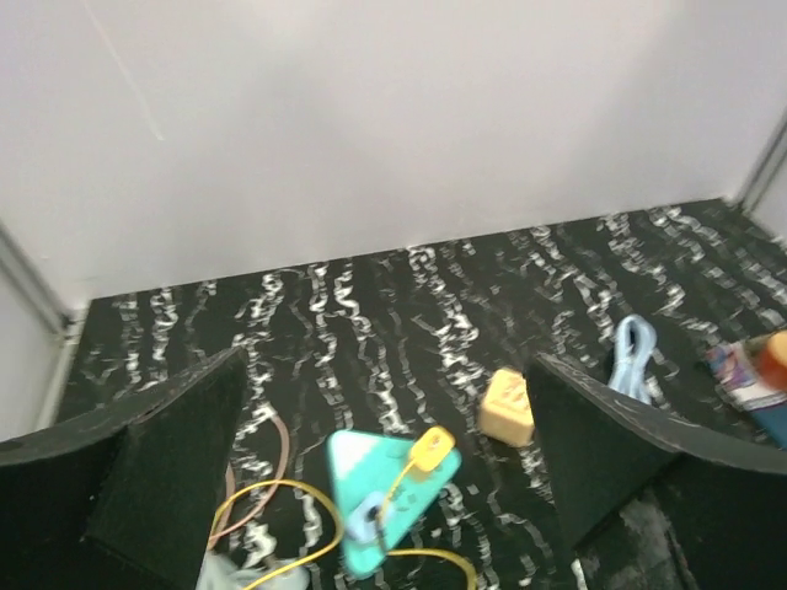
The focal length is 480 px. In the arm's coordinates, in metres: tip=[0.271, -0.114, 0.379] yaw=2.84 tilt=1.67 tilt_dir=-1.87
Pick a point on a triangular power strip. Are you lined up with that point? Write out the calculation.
Triangular power strip: pixel (367, 461)
Going straight down, the gripper lands: below the image
Gap right in the image ≈ -0.041 m
Gap up in the image ≈ 0.138 m
Image right, in the arm's axes = (cos(yaw), sin(yaw)) = (cos(2.84), sin(2.84)) = (-0.955, 0.297)
Image up, in the arm's axes = (-sin(yaw), cos(yaw)) = (-0.297, -0.955)
Move = gap right × image right + gap up × image up = -0.041 × (-0.955, 0.297) + 0.138 × (-0.297, -0.955) = (-0.002, -0.144) m
New position = tip + move = (0.271, -0.114) + (-0.002, -0.144) = (0.269, -0.258) m
Distance to move = √((-0.002)² + (-0.144)²) = 0.144 m
Lined up (within 0.02 m)? 0.144 ≥ 0.02, so no
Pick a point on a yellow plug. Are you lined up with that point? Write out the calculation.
Yellow plug: pixel (433, 448)
Going straight down, the gripper lands: below the image
Gap right in the image ≈ 0.024 m
Gap up in the image ≈ 0.134 m
Image right, in the arm's axes = (cos(yaw), sin(yaw)) = (cos(2.84), sin(2.84)) = (-0.955, 0.297)
Image up, in the arm's axes = (-sin(yaw), cos(yaw)) = (-0.297, -0.955)
Move = gap right × image right + gap up × image up = 0.024 × (-0.955, 0.297) + 0.134 × (-0.297, -0.955) = (-0.063, -0.121) m
New position = tip + move = (0.271, -0.114) + (-0.063, -0.121) = (0.208, -0.235) m
Distance to move = √((-0.063)² + (-0.121)²) = 0.136 m
Lined up (within 0.02 m)? 0.136 ≥ 0.02, so no
